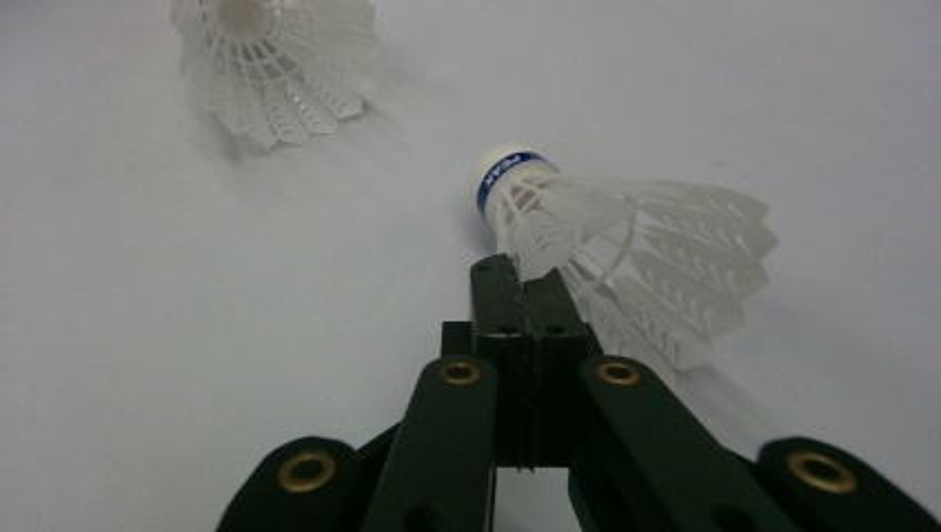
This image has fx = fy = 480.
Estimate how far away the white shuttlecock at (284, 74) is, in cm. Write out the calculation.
Physical size ≈ 7.4 cm
Edges: (189, 74), (371, 74)
Apparent size = 371 − 189 = 182 px
Distance = focal length × physical size ÷ apparent size = 480 × 7.4 ÷ 182 = 19.5 cm
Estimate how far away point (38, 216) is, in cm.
15.3
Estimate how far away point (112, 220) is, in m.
0.152
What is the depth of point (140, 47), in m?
0.208
